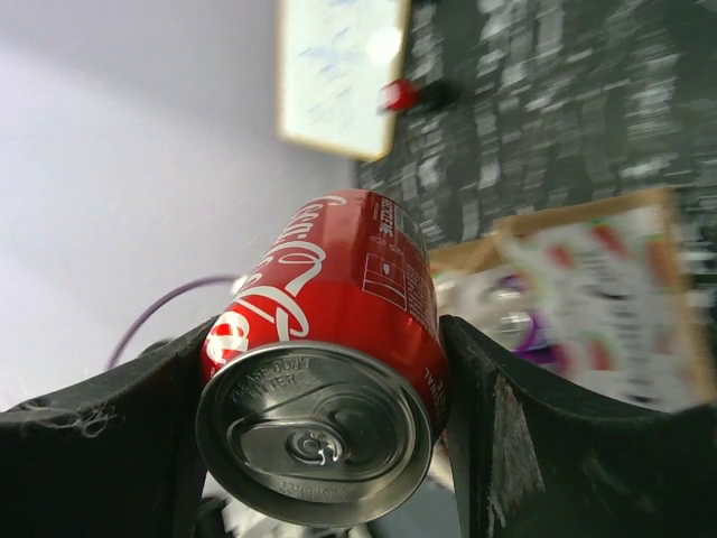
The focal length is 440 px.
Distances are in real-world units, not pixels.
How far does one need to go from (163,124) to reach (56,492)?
774 mm

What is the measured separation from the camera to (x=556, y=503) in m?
0.07

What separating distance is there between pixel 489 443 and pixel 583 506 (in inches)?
1.36

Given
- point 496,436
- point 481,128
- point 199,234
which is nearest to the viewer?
point 496,436

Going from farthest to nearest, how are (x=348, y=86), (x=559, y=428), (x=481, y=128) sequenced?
1. (x=348, y=86)
2. (x=481, y=128)
3. (x=559, y=428)

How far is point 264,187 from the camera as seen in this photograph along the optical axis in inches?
32.29

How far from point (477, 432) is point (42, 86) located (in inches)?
31.60

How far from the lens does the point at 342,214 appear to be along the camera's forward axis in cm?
14.8

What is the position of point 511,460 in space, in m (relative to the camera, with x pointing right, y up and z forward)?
(0.029, -0.035, 0.083)

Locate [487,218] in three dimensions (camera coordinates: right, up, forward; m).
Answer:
(0.154, 0.066, 0.526)

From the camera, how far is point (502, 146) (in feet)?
1.60

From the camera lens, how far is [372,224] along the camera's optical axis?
143 mm

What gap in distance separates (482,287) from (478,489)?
1.071 feet

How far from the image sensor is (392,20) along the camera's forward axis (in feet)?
1.98

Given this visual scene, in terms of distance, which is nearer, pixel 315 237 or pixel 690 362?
pixel 315 237

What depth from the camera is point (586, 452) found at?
0.186 feet

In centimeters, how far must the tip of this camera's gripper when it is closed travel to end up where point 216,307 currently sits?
73.2

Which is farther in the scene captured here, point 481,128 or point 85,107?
point 85,107

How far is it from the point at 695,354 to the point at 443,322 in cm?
29.7

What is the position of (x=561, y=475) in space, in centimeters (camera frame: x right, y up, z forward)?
(2.9, -2.9, 6.3)

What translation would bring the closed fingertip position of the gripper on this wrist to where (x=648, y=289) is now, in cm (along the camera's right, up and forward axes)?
(22.4, 0.4, 17.7)

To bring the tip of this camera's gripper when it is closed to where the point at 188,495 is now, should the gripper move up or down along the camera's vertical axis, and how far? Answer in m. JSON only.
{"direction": "down", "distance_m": 0.039}

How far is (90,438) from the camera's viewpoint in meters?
0.07

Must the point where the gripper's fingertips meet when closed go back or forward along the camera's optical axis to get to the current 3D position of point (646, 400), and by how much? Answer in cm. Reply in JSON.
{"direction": "forward", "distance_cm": 16.5}

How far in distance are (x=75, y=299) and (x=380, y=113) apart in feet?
1.91

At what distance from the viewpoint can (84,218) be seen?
70.8cm

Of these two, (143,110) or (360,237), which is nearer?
(360,237)
